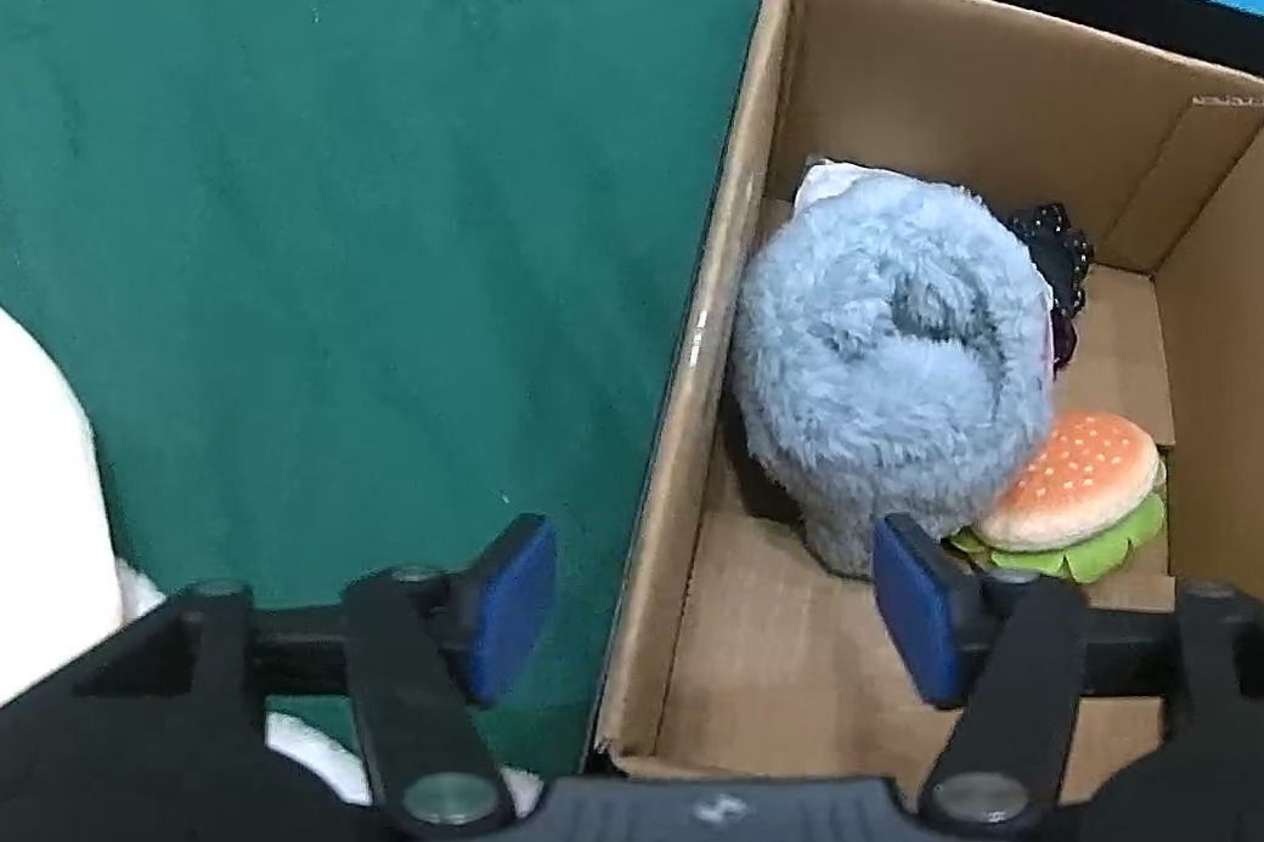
1. is the grey-blue plush toy less than 4 cm across
1: Yes 2: No
2
2. The cardboard box seen at (1258, 346) is the target. Which way does the grey-blue plush toy have to move in the image to reach it, right or left?
1: left 2: right
2
3. Using the cardboard box seen at (1258, 346) as the origin, is the plush hamburger up or down along the image's vertical axis?
1: down 2: up
1
4. To be centred horizontally in the shot, must the plush hamburger move to the right or to the left?
1: left 2: right
1
